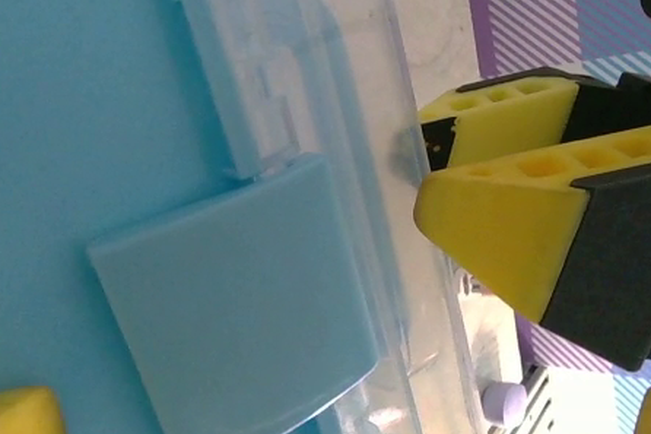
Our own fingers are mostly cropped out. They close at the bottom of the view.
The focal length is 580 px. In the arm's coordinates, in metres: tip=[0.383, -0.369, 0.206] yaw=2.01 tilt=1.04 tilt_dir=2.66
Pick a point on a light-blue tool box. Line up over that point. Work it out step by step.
Light-blue tool box: at (155, 165)
Spot straight below the gripper: (244, 396)
Error right in the image ≈ -0.015 m
Error up in the image ≈ 0.043 m
Image right, in the arm's axes = (cos(yaw), sin(yaw)) = (cos(2.01), sin(2.01)) = (-0.425, 0.905)
Image up, in the arm's axes = (-sin(yaw), cos(yaw)) = (-0.905, -0.425)
Move = error right × image right + error up × image up = -0.015 × (-0.425, 0.905) + 0.043 × (-0.905, -0.425) = (-0.033, -0.032) m
Goal = tip + move = (0.383, -0.369) + (-0.033, -0.032) = (0.350, -0.401) m
Distance to move = √((-0.033)² + (-0.032)²) = 0.046 m
Already lined up (within 0.02 m)? 0.046 ≥ 0.02, so no
